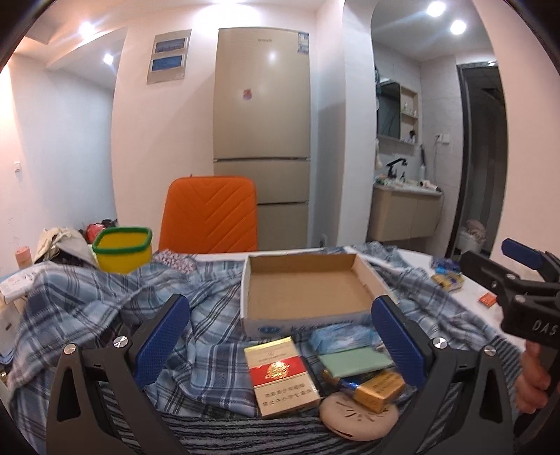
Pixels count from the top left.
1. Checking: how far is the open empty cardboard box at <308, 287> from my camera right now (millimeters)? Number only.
403
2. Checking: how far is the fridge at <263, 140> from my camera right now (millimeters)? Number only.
1042
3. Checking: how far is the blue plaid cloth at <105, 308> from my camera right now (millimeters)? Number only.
150
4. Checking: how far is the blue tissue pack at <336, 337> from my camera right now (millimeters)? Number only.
245
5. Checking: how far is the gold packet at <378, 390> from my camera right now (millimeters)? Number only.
149
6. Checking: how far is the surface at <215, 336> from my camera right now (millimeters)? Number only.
278
